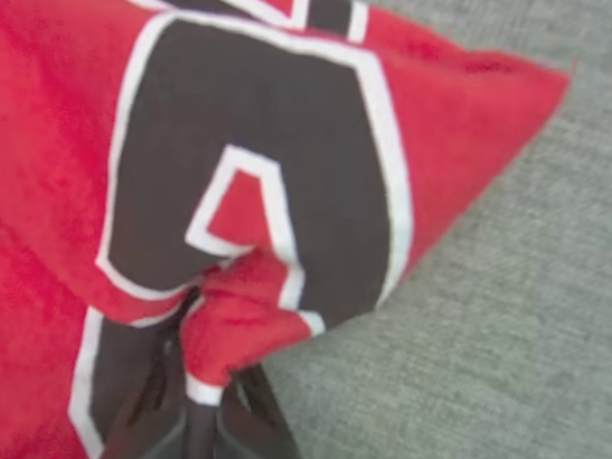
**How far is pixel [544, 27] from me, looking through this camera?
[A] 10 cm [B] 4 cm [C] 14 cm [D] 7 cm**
A

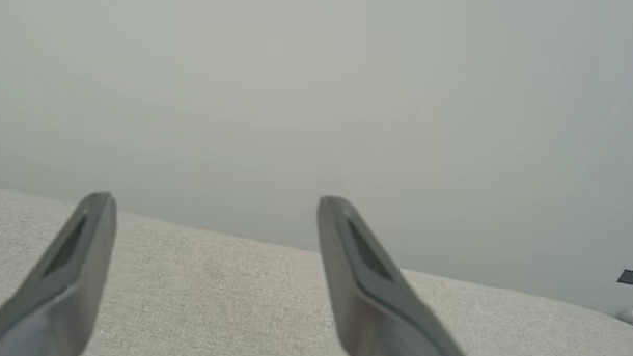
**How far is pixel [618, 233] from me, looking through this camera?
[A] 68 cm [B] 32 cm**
A

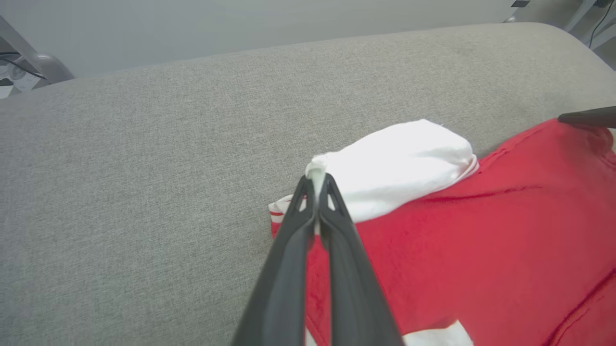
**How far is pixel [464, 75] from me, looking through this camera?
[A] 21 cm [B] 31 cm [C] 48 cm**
B

